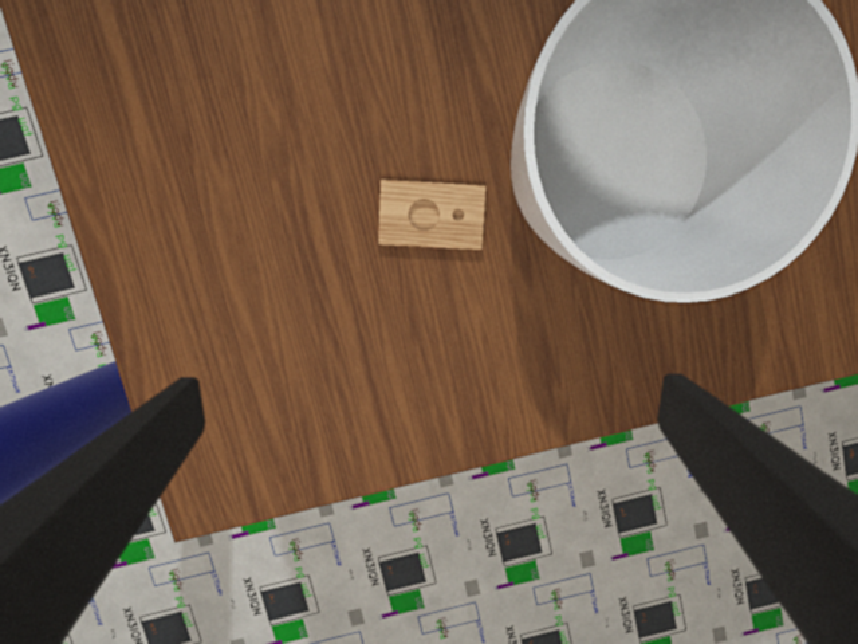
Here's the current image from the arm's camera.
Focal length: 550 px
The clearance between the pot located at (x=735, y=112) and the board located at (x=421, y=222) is 2.0 cm.
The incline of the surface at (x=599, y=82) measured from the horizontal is 0 degrees.
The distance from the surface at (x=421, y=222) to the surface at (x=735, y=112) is 23.2 cm.
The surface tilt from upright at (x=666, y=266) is 9 degrees.
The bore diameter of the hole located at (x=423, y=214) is 2.3 cm.
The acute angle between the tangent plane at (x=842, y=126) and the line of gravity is 4 degrees.
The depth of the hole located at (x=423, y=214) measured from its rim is 0.5 cm.
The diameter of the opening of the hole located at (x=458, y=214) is 0.9 cm.
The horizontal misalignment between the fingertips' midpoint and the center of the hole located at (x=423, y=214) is 5.9 cm.
